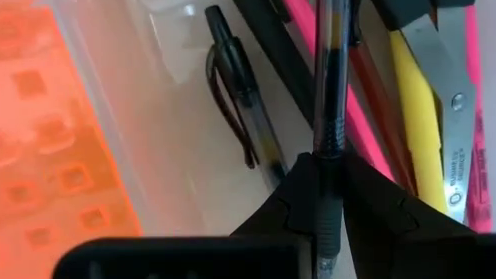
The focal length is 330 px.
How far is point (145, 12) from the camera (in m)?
0.100
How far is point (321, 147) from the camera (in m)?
0.091
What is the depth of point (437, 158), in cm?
11.2
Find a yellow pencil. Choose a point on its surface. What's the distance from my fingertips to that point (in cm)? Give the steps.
Where the fingertips would meet: pixel (325, 163), depth ~ 11.0 cm
Yellow pencil: pixel (413, 94), depth ~ 10.7 cm
Forward = object depth - fingertip depth = 10.7 - 11.0 = -0.3 cm
Right of the fingertips ~ 2.9 cm
Down from the fingertips ~ -2.3 cm
Straight-line distance = sqrt(forward**2 + right**2 + down**2) = sqrt((-0.3)**2 + 2.9**2 + (-2.3)**2) = 3.7 cm
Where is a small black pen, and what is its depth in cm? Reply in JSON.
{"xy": [235, 89], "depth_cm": 10.2}
